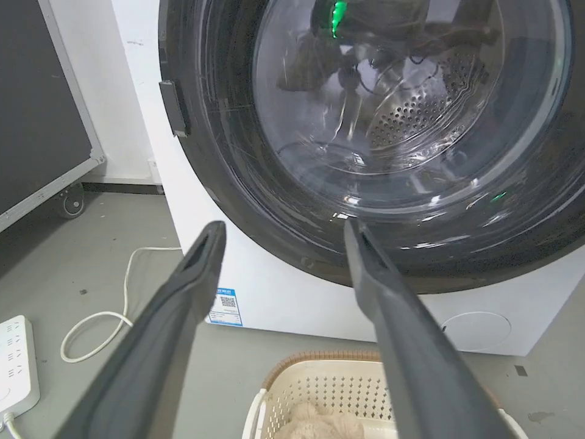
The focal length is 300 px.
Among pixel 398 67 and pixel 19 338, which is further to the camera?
pixel 19 338

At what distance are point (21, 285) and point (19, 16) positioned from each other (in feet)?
2.308

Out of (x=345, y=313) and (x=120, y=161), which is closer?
(x=345, y=313)

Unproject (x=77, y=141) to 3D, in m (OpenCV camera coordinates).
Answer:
(-0.697, -0.254, 0.944)

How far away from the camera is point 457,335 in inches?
19.97

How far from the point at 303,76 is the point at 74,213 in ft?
3.409

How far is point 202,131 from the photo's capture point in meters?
0.343

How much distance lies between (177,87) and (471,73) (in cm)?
32.0

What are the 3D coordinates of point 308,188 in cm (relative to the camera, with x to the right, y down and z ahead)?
(2.1, -4.3, 40.9)

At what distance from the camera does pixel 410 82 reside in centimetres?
33.7

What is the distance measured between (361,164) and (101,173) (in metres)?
1.085

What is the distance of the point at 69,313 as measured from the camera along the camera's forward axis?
0.687 meters

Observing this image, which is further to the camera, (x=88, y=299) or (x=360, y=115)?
(x=88, y=299)

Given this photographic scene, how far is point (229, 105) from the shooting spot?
1.111 feet

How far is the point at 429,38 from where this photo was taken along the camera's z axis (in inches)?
12.00

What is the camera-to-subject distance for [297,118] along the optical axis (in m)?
0.370

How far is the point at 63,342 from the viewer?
0.617 metres

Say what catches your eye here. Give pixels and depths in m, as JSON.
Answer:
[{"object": "blue sticker", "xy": [226, 306], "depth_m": 0.562}, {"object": "washing machine door", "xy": [411, 122], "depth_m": 0.361}]
